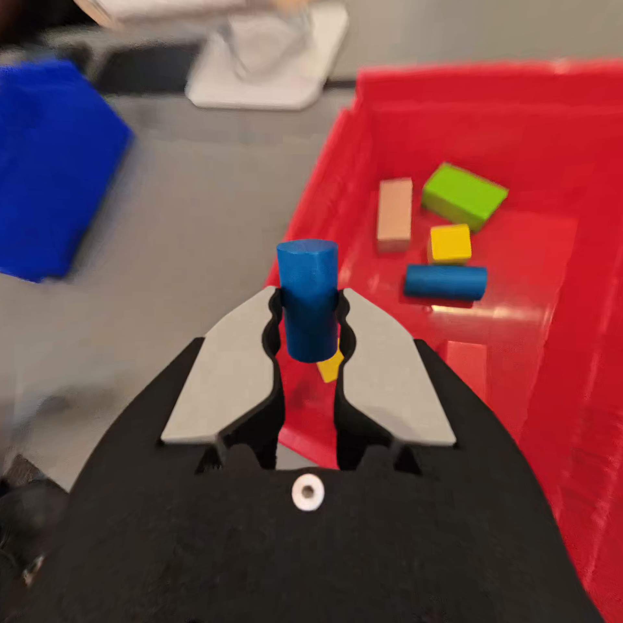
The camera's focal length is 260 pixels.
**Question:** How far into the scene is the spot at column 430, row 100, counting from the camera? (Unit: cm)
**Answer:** It's 20.1 cm away.

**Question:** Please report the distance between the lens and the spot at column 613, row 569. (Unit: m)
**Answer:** Somewhere near 0.116 m.

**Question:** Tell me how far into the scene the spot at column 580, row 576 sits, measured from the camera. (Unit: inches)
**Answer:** It's about 5.0 in away.

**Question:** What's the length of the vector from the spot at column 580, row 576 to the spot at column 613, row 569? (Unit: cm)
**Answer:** Just about 1.8 cm.

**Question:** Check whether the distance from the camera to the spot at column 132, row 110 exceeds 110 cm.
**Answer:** No

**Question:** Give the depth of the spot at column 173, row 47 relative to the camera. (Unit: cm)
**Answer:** It's roughly 46.5 cm from the lens.

